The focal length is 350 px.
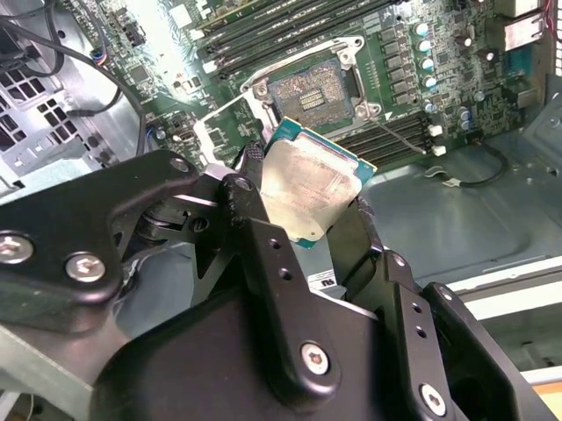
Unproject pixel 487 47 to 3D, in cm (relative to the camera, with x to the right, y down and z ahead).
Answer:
(15.8, -12.2, 26.0)

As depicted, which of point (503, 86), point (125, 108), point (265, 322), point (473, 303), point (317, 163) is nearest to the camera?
point (265, 322)

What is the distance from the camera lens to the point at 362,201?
5.68 inches

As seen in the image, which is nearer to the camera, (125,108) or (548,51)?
(548,51)

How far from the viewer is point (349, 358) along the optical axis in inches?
2.87

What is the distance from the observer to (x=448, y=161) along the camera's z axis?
30.5 cm

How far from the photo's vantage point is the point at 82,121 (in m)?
0.313

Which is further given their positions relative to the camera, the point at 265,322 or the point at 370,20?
the point at 370,20

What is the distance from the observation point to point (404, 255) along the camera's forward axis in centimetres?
24.6

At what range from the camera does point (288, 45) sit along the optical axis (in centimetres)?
26.2

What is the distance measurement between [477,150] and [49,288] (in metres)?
0.326

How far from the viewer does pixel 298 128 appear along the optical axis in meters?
0.139

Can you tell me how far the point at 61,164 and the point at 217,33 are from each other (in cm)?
14.4

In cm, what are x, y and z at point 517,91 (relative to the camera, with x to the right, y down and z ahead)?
(18.1, -8.9, 26.1)

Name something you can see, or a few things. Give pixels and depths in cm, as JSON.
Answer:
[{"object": "cpu", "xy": [308, 181], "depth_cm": 14.1}]

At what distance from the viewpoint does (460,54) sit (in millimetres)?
265

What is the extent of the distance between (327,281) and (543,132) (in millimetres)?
180

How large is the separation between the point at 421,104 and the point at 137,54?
233mm
